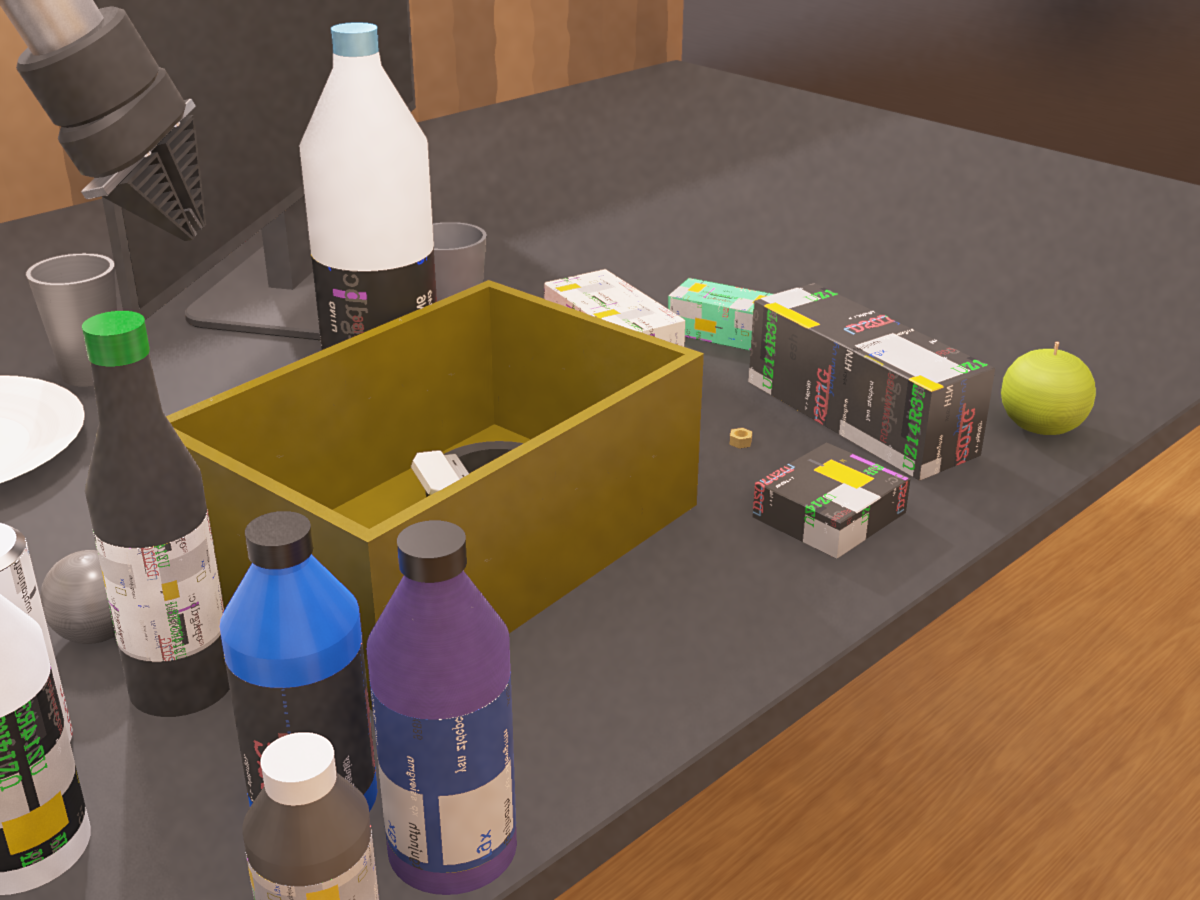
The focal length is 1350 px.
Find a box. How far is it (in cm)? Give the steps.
Position in the image: (831, 499)
Endpoints: (771, 474), (887, 524)
Span in pixels = sqrt((887 - 771)**2 + (524 - 474)**2) = 126 px
True span ~ 8.7 cm
Depth = focal length * true span / span in pixels = 1350 * 8.7 / 126 = 93.2 cm
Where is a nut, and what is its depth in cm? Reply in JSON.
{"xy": [740, 438], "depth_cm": 103.5}
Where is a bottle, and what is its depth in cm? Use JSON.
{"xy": [296, 655], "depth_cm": 62.7}
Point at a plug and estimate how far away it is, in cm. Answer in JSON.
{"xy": [437, 470], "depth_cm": 92.6}
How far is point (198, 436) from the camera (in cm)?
84.0
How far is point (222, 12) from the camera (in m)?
1.073
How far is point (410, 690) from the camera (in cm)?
59.4
